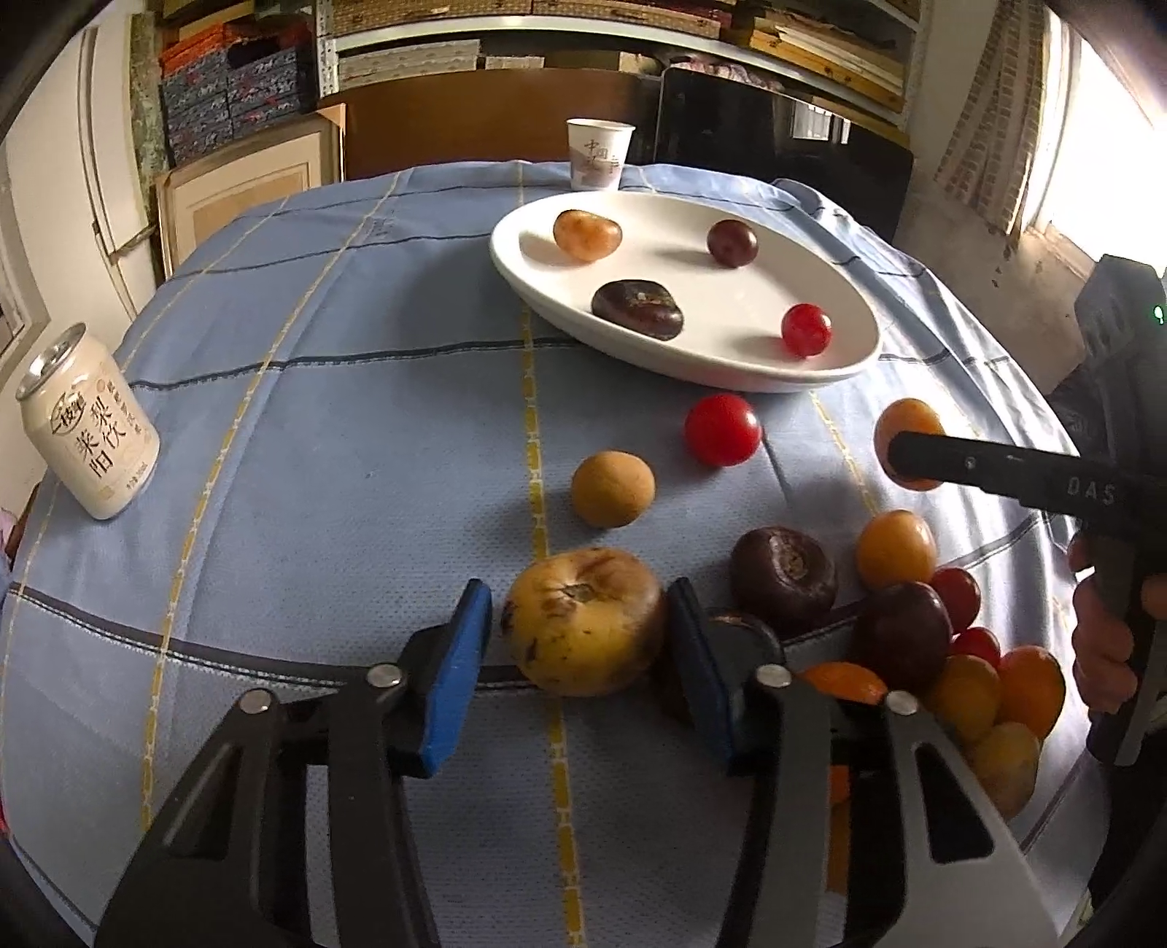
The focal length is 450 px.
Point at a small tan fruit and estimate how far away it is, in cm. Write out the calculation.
Position in the image: (613, 485)
Edges: (571, 489), (654, 489)
Size in the image = 654 − 571 = 83 px
Real size ≈ 2.9 cm
Depth = focal length × real size ÷ size in the image = 450 × 2.9 ÷ 83 = 15.7 cm
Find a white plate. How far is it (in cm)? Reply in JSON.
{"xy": [727, 343], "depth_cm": 23.8}
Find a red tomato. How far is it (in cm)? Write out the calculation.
Position in the image: (723, 432)
Edges: (706, 397), (737, 464)
Size in the image = √((737 − 706)² + (464 − 397)²) = 74 px
Real size ≈ 3.0 cm
Depth = focal length × real size ÷ size in the image = 450 × 3.0 ÷ 74 = 18.2 cm
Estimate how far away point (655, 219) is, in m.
0.33
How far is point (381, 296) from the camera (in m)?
0.26
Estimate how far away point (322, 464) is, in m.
0.17
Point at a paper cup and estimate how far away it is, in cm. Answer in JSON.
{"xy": [597, 146], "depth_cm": 37.3}
